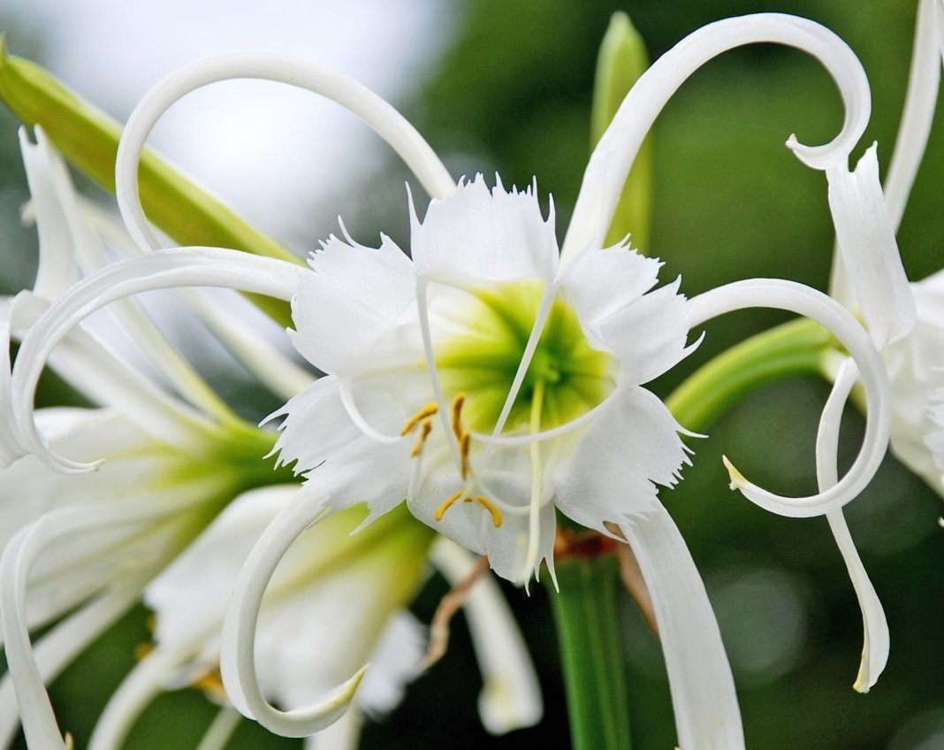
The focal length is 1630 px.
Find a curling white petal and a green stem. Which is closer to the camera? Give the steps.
Curling white petal: at (265, 72), depth ≈ 28.6 cm
Green stem: at (592, 653), depth ≈ 33.6 cm
Depths: 28.6 < 33.6
Answer: curling white petal
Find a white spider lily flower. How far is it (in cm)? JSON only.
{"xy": [331, 618], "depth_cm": 36.9}
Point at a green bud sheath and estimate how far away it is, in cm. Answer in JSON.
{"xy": [605, 106], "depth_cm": 34.1}
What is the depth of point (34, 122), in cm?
31.3
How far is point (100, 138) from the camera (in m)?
0.309
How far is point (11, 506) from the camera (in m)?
0.324
